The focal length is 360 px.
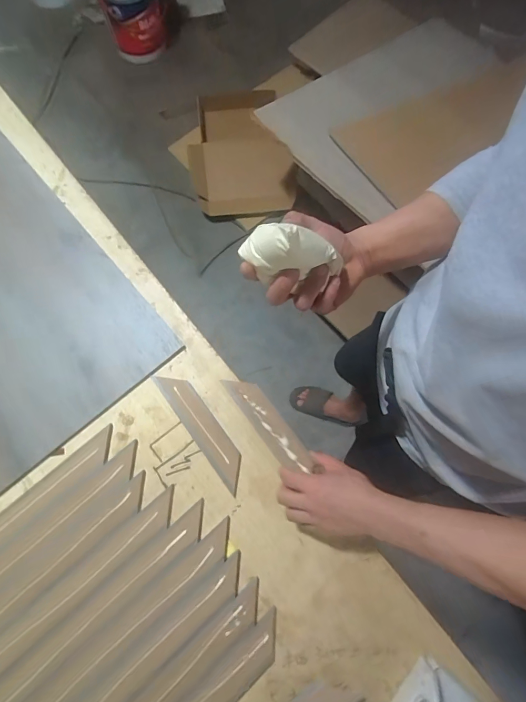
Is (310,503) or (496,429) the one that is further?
(310,503)

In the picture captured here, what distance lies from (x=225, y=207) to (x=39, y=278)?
1.145 m

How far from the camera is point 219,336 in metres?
1.492

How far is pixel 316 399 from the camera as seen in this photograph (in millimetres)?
1360

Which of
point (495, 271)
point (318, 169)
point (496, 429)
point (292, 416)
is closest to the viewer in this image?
point (495, 271)

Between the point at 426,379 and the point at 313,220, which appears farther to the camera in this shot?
the point at 313,220

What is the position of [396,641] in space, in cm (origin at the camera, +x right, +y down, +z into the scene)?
(18.8, 40.7, 51.1)

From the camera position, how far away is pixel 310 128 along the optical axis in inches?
48.12

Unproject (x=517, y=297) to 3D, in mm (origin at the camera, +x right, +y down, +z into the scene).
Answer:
(181, -38, 258)

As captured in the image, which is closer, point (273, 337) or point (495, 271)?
point (495, 271)

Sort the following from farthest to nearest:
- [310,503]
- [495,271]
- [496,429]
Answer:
[310,503]
[496,429]
[495,271]

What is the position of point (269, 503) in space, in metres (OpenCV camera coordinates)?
(0.009, 0.232, 0.555)

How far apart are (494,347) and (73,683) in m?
0.648

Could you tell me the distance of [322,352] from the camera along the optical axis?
57.04 inches

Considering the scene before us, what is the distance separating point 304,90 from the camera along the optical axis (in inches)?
49.38

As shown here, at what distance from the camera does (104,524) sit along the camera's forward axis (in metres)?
0.531

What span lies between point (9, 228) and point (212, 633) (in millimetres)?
749

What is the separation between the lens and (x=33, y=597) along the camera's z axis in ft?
1.660

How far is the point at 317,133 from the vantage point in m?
1.214

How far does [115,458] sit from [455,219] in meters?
0.566

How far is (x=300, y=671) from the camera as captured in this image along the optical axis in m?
0.495

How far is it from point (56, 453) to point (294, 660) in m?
0.454

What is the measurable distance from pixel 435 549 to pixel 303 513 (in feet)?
0.535
